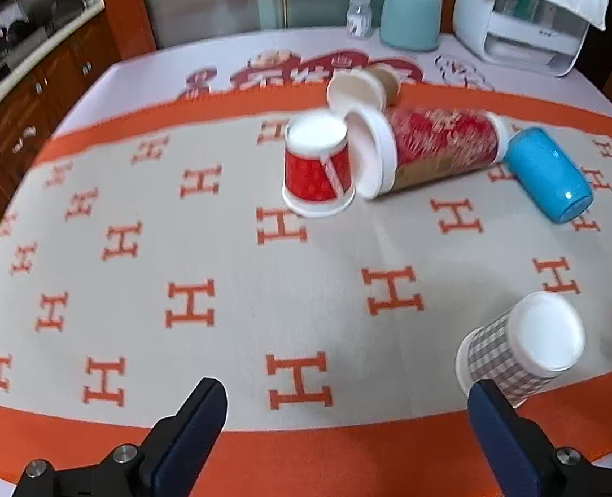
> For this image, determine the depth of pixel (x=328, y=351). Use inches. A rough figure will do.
approx. 10in
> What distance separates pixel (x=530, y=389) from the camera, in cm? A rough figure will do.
approx. 17cm
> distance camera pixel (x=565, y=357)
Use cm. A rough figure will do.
approx. 15cm
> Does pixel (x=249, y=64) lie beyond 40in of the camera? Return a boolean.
false
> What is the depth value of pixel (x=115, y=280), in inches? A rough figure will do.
approx. 12in
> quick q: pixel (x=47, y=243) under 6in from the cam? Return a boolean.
false
